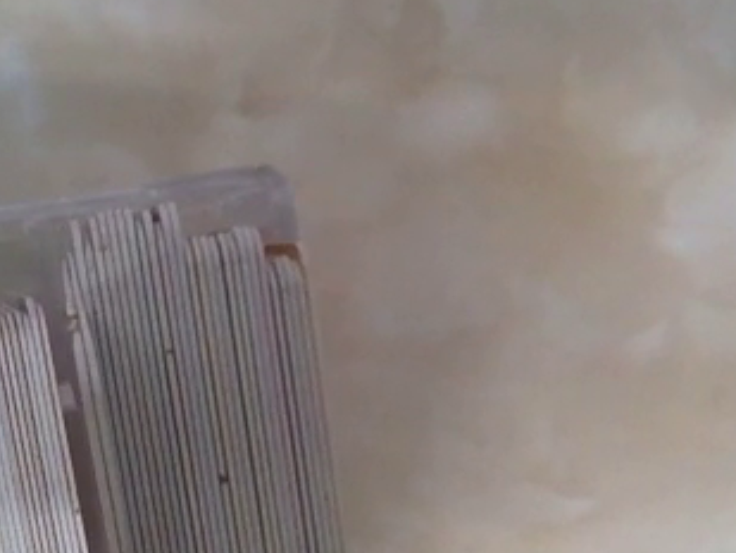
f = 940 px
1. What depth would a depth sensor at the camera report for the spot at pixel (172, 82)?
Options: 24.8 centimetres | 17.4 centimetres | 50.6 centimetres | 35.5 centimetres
17.4 centimetres
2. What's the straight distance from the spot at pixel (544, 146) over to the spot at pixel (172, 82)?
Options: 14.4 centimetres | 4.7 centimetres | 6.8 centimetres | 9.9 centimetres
6.8 centimetres
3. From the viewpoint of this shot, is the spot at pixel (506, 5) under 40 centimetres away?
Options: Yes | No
Yes
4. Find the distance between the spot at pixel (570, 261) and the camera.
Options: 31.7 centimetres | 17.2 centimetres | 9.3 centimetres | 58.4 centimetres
17.2 centimetres
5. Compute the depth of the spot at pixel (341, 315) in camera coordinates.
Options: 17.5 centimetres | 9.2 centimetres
17.5 centimetres
